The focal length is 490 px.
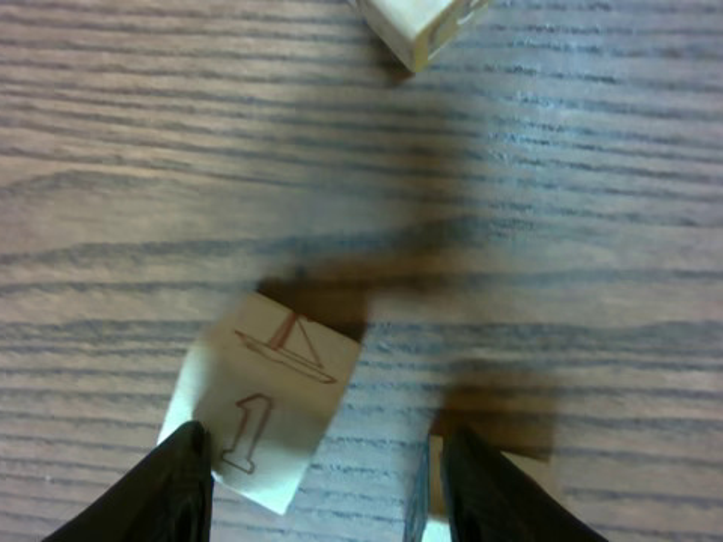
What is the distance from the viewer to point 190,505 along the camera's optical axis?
0.078 meters

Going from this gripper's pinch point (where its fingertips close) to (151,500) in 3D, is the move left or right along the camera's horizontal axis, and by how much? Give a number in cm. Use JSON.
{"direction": "left", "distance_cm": 2.3}

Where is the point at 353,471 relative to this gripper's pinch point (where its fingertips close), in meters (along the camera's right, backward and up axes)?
(0.002, -0.034, -0.018)

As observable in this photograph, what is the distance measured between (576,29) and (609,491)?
0.106 m

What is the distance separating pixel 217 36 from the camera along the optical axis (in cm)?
11.1

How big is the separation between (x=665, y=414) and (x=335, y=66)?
11.0cm

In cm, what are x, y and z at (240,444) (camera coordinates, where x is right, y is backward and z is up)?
(-2.3, -9.2, -3.3)

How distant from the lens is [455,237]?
0.372ft

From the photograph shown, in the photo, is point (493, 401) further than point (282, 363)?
Yes

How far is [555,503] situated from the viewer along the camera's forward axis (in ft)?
0.210

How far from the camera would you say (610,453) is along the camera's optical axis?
0.389 feet

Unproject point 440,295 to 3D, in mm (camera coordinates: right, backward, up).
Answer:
(19, -116, -6)

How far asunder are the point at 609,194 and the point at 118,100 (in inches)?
4.59

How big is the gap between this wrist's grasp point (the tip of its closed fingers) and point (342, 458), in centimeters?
3.6

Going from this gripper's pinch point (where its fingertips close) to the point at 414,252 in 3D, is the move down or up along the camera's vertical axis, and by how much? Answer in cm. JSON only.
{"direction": "up", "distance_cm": 3.9}

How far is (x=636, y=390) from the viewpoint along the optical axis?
0.115m

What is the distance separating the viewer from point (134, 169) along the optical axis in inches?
4.72

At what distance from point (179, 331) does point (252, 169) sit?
0.155ft

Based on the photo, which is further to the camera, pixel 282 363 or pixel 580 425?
pixel 580 425

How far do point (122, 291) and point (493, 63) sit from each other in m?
0.106

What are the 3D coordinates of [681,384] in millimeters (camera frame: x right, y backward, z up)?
(72, -113, -26)

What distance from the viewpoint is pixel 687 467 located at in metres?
0.117

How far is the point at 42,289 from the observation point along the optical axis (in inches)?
5.11
